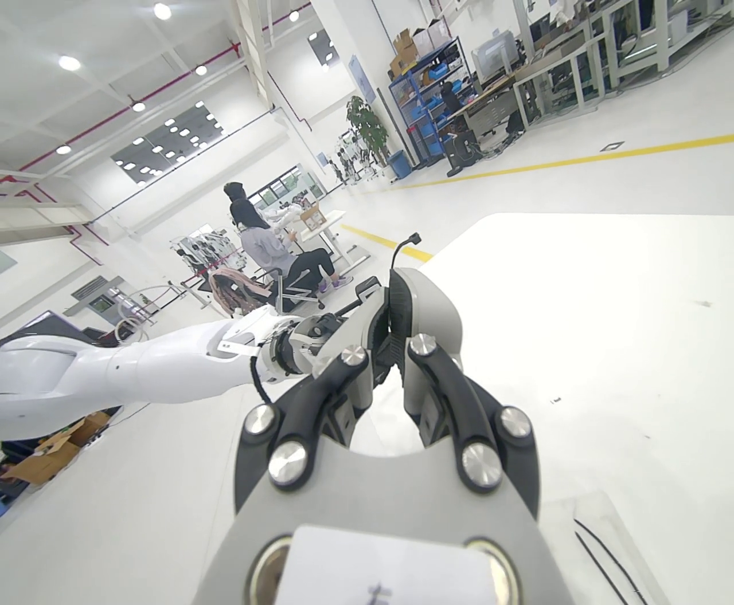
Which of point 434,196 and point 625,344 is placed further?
point 434,196

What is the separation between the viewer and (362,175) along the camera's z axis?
19.415ft

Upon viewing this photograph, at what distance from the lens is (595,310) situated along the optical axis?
36.5 cm

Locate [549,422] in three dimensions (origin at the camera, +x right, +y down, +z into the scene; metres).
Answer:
(0.183, 0.160, 0.292)

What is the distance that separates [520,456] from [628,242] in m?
0.521

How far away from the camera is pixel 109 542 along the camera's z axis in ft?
5.052

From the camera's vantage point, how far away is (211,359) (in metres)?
0.318

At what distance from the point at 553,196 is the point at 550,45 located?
2.637 m

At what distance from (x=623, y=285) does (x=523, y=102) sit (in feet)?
14.514

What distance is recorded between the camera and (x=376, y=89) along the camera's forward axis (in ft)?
14.362

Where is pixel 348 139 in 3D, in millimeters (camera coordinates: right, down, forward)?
(-901, -3163, 5607)

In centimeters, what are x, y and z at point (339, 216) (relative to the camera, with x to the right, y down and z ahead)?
(-54.1, -72.1, 276.5)

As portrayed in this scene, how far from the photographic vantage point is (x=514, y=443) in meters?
0.064

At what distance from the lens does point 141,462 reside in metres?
2.122

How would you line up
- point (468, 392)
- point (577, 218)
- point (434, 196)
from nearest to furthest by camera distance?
point (468, 392) → point (577, 218) → point (434, 196)

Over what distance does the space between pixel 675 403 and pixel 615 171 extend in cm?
228.2

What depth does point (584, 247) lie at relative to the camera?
464mm

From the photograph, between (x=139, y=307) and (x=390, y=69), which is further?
(x=139, y=307)

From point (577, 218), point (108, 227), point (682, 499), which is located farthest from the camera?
point (108, 227)

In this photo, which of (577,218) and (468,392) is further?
(577,218)

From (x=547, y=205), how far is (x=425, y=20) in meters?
4.646

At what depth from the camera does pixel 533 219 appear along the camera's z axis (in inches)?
24.40

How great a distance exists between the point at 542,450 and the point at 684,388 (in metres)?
0.151
